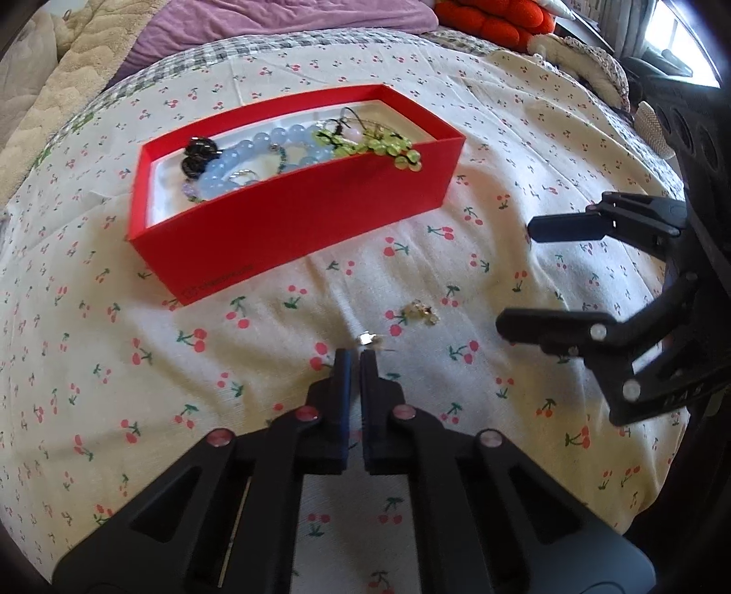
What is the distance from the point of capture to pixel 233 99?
9.75 inches

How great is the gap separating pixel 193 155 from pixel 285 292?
0.310 feet

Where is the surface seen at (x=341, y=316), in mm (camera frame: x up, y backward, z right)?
(-14, -135, -6)

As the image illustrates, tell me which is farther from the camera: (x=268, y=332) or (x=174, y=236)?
(x=268, y=332)

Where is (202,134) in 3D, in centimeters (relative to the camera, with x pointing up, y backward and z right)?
(9.8, -14.0, -9.6)

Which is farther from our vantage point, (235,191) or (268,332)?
(268,332)

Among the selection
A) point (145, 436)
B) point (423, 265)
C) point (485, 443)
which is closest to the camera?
point (485, 443)

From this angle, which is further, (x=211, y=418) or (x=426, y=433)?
(x=211, y=418)

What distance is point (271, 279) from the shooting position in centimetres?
14.1

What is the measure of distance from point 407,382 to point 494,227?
117 millimetres

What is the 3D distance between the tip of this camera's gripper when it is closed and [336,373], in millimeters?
31

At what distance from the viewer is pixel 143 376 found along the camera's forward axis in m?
0.11

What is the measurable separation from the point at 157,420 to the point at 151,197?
0.371ft

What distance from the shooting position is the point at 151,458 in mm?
89

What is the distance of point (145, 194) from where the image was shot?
11.1 cm

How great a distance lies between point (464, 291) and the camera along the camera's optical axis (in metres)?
0.15

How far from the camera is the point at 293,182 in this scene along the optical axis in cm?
10.9

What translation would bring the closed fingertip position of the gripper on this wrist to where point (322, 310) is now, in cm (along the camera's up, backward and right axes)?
(2.4, -0.5, -1.5)

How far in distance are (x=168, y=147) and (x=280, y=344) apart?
0.14 meters

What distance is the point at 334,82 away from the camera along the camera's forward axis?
28.1 centimetres

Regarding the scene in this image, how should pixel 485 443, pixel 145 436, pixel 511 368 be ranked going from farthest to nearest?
pixel 511 368
pixel 145 436
pixel 485 443

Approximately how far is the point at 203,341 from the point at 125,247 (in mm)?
92

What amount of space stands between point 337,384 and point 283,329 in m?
0.05

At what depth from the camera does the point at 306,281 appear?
142 millimetres

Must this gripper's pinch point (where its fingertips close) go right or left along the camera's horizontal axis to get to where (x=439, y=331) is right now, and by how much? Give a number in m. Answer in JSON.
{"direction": "right", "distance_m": 0.044}

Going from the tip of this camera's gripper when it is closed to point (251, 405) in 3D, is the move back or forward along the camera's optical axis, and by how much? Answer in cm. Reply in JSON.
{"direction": "back", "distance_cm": 1.8}

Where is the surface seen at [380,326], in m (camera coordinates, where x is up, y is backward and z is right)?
(-0.019, -0.136, 0.013)
